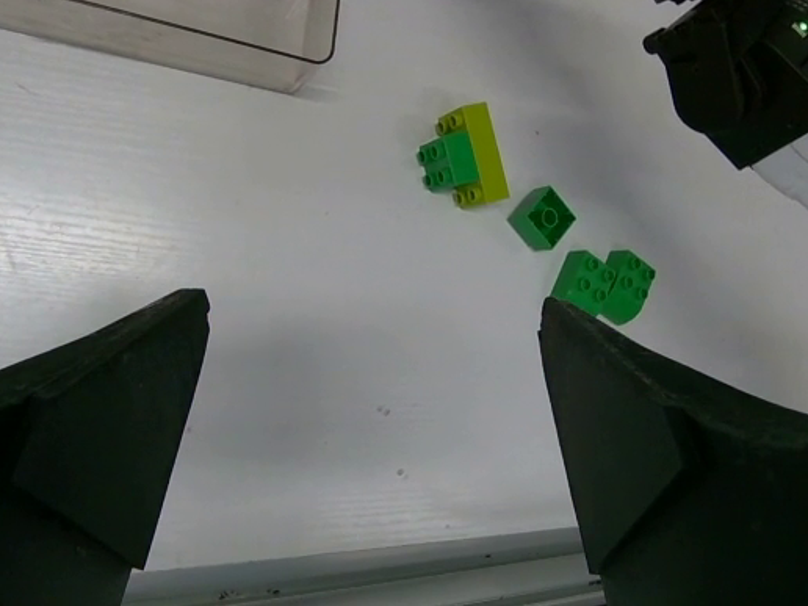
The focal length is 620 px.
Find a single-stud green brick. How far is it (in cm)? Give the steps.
Location: (542, 218)
Opposite edges: (523, 239), (561, 200)
Size in the image = √((561 - 523)² + (239 - 200)²) = 54 px
Real size ≈ 3.9 cm
Distance = focal length · real size / size in the image = 620 · 3.9 / 54 = 44.8 cm
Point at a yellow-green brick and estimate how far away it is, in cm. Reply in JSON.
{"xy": [473, 119], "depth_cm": 38.7}
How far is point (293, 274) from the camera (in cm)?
36.3
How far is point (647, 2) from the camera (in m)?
0.505
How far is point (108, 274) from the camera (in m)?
0.321
